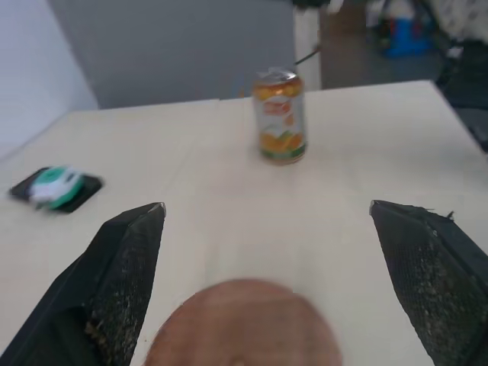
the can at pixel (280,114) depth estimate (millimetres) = 368
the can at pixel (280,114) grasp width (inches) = 2
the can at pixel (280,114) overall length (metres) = 0.12
